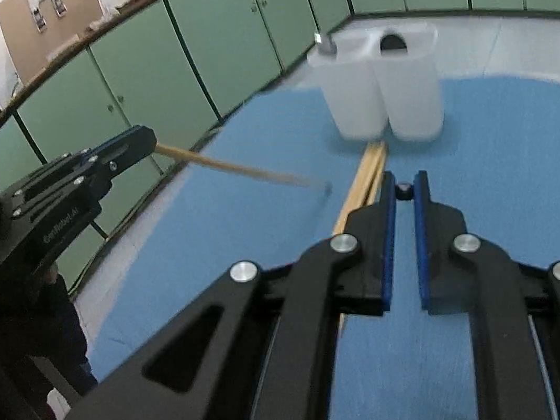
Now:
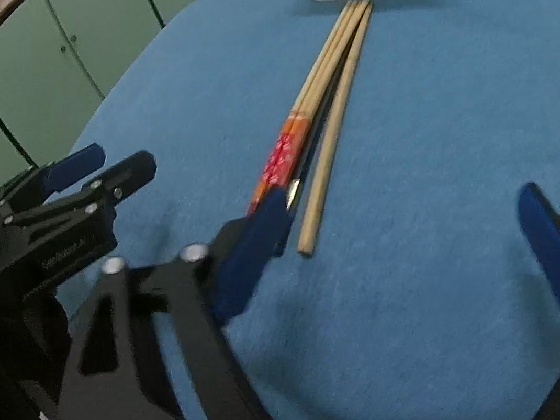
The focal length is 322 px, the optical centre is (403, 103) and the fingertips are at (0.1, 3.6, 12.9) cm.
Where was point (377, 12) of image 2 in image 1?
[390, 156]
